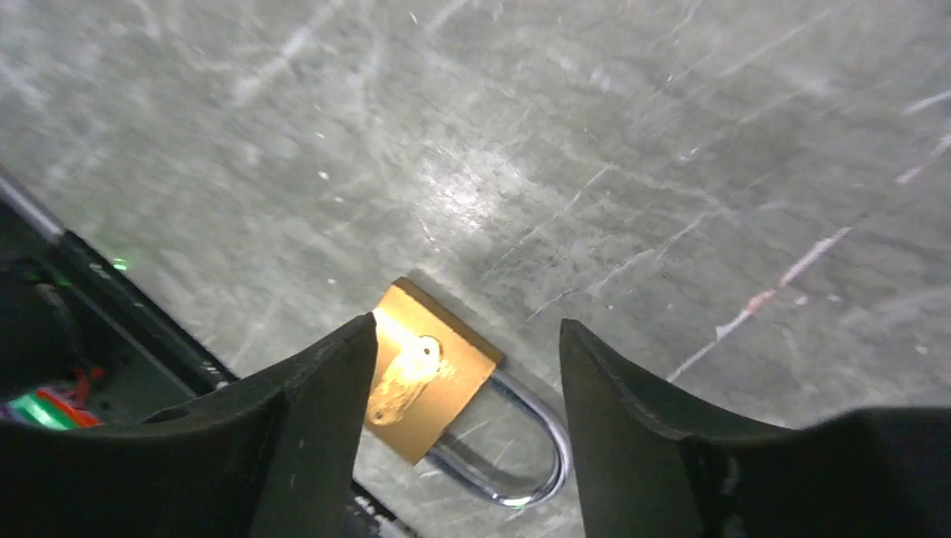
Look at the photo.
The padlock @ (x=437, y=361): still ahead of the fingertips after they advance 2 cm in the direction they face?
No
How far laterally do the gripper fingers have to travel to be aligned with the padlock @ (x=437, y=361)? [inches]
Left 0.5 in
